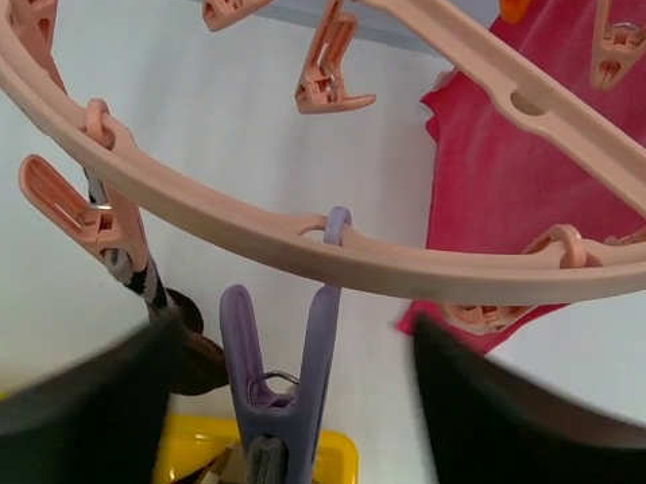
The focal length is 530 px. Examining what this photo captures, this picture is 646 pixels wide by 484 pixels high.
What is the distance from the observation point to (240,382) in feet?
0.482

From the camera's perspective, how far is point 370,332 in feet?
1.569

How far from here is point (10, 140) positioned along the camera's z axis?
1.574 ft

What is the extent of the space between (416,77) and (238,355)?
20.25 inches

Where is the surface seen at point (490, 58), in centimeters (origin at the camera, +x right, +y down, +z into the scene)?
(4.6, -5.0, 14.7)

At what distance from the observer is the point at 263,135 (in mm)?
534

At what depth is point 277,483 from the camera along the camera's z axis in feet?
0.474

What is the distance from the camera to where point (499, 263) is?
123mm

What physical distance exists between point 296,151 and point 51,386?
460 mm

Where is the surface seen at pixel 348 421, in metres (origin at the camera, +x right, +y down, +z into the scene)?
(0.021, 0.152, 0.445)

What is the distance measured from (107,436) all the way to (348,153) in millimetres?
480

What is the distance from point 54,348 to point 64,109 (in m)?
0.355

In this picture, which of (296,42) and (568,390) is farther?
(296,42)

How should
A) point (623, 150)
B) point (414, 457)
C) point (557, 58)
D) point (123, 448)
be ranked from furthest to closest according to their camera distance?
point (414, 457), point (557, 58), point (623, 150), point (123, 448)

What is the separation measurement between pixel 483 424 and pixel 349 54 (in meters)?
0.564

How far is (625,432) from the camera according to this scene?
66 millimetres

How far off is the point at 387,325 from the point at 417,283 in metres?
0.372

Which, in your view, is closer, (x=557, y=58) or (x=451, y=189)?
(x=557, y=58)

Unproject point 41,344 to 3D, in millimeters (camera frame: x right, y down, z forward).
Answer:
(-231, 84, 420)

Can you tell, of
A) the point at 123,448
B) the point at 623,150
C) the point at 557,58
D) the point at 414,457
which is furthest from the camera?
the point at 414,457

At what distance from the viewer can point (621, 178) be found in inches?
5.44

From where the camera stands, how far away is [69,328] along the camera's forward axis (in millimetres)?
429

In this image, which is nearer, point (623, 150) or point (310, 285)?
point (623, 150)
